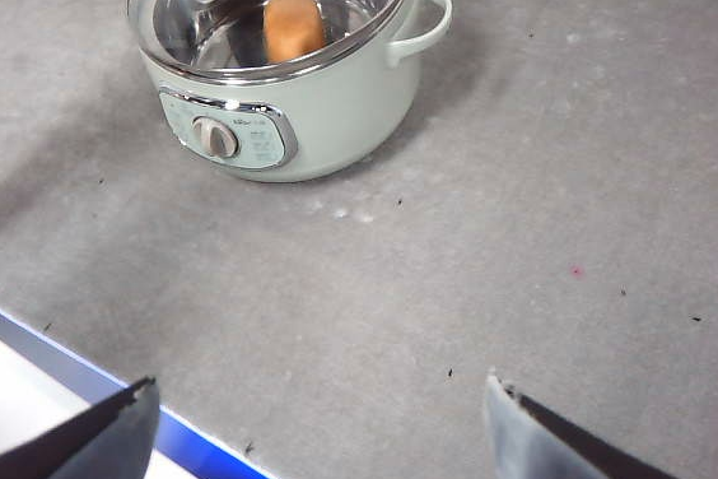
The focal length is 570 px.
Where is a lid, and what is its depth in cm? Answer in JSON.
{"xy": [199, 24], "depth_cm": 51.8}
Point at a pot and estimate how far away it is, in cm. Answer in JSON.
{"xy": [301, 117], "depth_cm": 44.8}
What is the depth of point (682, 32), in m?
0.558
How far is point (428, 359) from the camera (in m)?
0.441
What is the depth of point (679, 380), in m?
0.408
